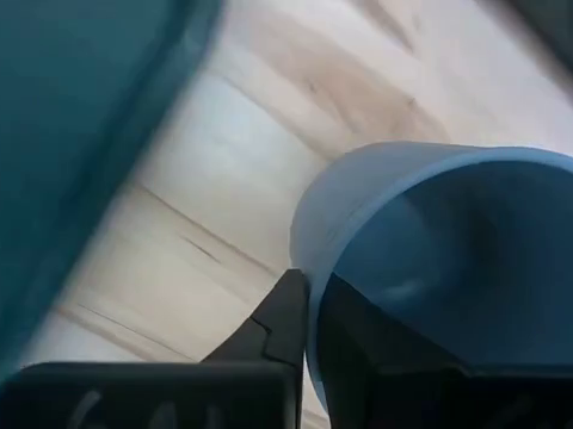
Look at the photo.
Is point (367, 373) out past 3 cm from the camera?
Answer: Yes
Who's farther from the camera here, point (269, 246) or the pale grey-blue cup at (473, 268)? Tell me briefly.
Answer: Point (269, 246), by depth.
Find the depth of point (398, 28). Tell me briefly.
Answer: Looks like 18.6 cm.
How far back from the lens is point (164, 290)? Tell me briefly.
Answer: Approximately 18.5 cm.
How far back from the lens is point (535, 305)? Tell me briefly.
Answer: Somewhere near 13.1 cm.
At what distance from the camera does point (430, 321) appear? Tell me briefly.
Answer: Around 15.5 cm.
